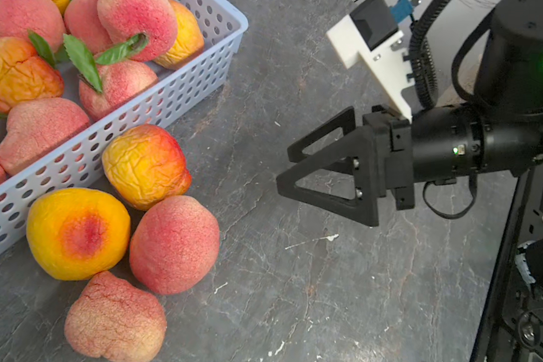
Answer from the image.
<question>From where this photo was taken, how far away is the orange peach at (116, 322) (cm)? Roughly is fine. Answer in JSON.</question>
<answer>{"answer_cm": 23}</answer>
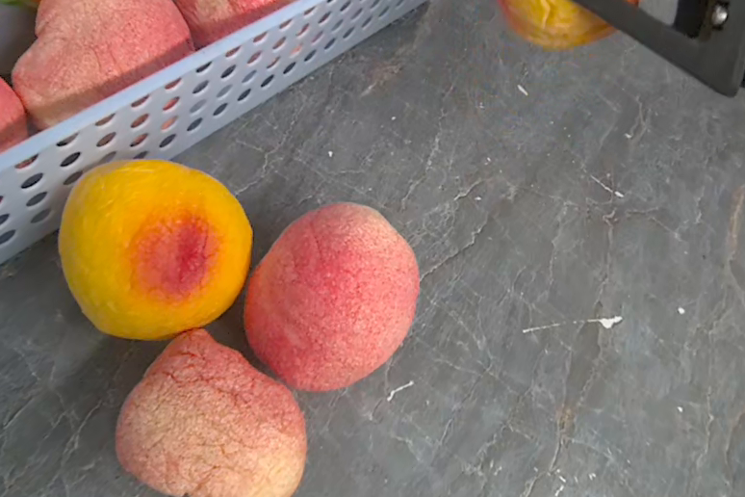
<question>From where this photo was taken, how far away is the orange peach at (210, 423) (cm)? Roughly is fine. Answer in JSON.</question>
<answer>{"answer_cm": 22}</answer>
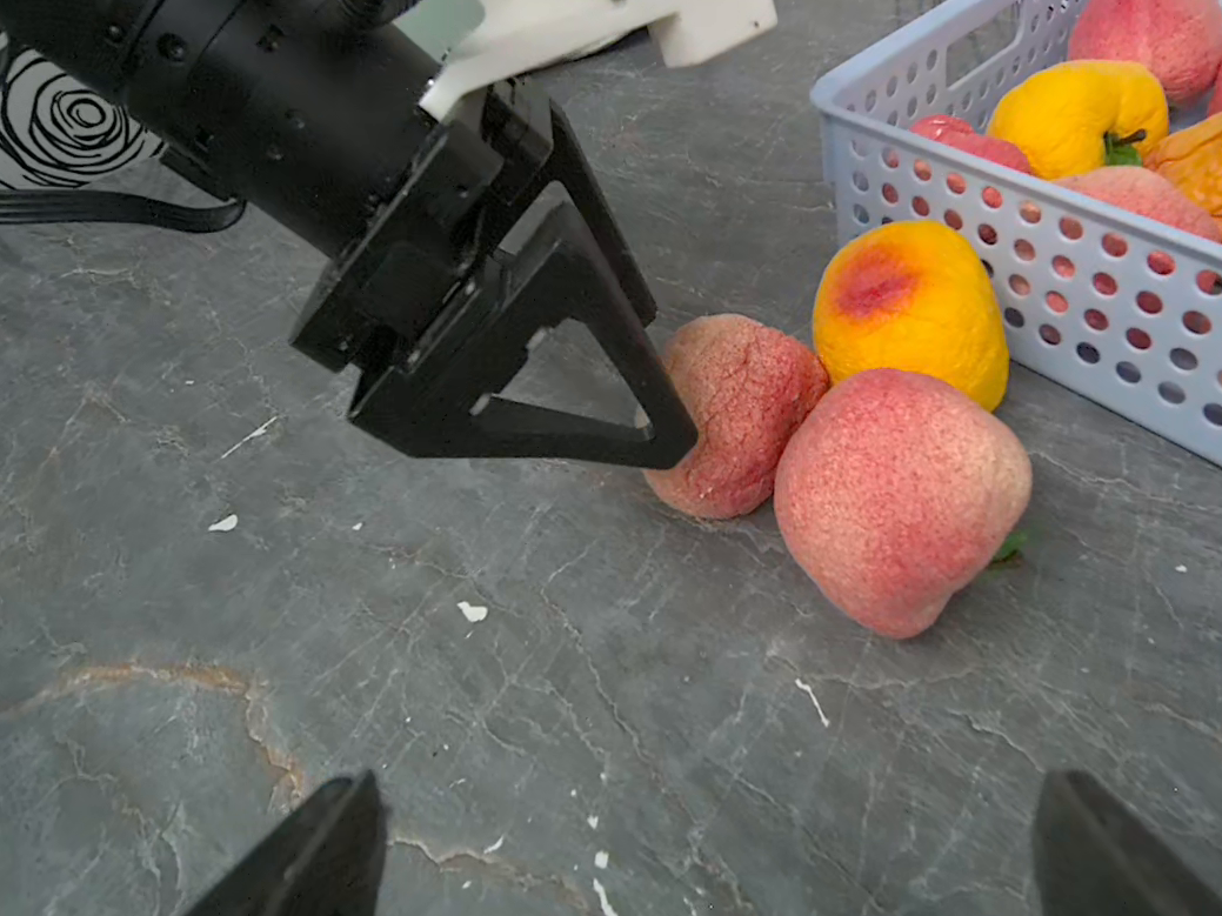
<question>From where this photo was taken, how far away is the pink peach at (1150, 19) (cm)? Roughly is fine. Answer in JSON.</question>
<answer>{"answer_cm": 38}</answer>
